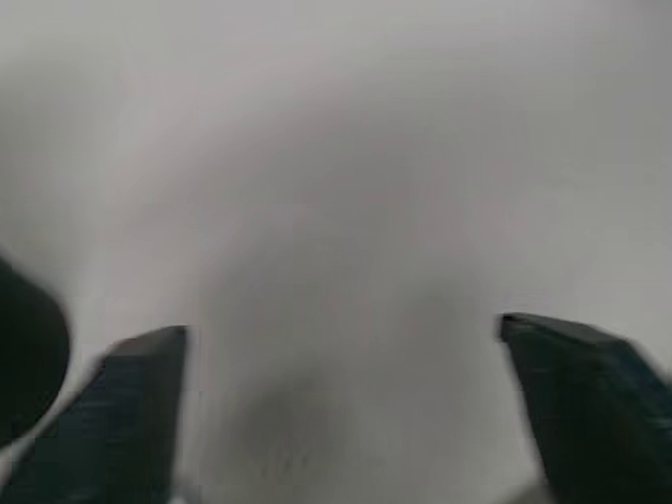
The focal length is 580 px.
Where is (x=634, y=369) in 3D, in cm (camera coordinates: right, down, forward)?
(3.7, 1.5, 7.4)

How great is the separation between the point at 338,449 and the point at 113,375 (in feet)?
0.290

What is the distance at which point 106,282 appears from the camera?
0.187 m

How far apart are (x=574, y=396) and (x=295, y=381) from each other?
0.091 m

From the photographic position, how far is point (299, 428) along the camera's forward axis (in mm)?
152

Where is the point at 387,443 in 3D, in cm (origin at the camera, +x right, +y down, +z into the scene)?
(1.3, 4.9, 14.7)

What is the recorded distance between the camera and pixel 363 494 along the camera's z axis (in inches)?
5.66

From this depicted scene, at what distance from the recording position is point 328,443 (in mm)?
149

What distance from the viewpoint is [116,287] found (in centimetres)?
18.5

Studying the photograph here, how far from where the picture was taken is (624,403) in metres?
0.070

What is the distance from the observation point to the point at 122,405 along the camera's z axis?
6.7cm

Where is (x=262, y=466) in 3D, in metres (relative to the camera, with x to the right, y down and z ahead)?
(-0.019, 0.057, 0.151)

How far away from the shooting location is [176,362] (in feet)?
0.303

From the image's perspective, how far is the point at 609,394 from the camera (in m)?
0.072
